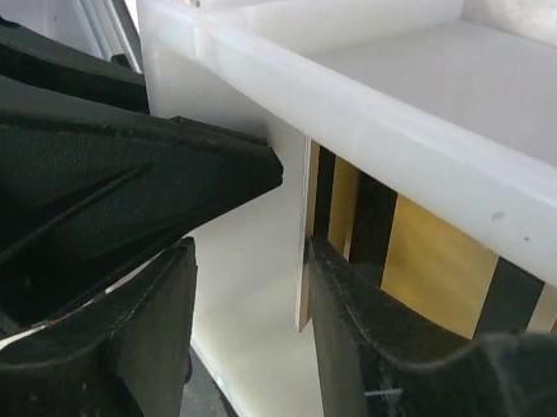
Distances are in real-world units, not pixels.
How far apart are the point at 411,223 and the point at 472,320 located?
0.032 m

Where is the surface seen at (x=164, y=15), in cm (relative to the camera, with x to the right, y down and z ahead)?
(-2.6, -4.5, 11.2)

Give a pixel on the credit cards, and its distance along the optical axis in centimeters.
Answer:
(438, 254), 14.3 centimeters

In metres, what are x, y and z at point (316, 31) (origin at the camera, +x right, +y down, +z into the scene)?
(0.009, -0.042, 0.115)

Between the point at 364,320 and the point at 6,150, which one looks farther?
the point at 6,150

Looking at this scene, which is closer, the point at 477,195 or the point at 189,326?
the point at 477,195

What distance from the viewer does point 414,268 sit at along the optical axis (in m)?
0.152

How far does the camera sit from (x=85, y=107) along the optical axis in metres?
0.116

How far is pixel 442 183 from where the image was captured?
71mm

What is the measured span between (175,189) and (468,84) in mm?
75

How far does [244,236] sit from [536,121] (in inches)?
3.68

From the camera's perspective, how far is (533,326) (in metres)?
0.128

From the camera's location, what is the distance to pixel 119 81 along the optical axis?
0.134 meters

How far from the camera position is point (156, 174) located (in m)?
0.127

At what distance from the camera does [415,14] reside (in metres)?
0.127

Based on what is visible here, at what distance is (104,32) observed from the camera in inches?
16.73

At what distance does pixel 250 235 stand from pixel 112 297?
0.066m
